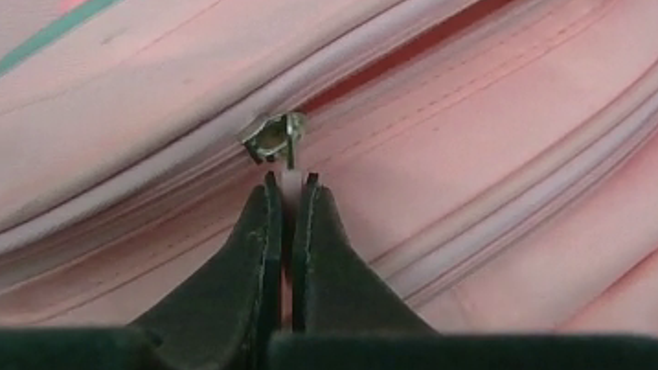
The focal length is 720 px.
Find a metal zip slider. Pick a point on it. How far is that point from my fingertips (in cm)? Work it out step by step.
Where the fingertips would meet: at (297, 204), depth ~ 14.9 cm
Metal zip slider: at (271, 135), depth ~ 15.1 cm
Ahead = object depth - fingertip depth = 15.1 - 14.9 = 0.2 cm
Right of the fingertips ~ -0.6 cm
Down from the fingertips ~ -1.4 cm
Straight-line distance = sqrt(ahead**2 + right**2 + down**2) = sqrt(0.2**2 + (-0.6)**2 + (-1.4)**2) = 1.5 cm
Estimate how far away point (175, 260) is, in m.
0.164
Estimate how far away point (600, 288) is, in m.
0.165
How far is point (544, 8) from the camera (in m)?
0.168
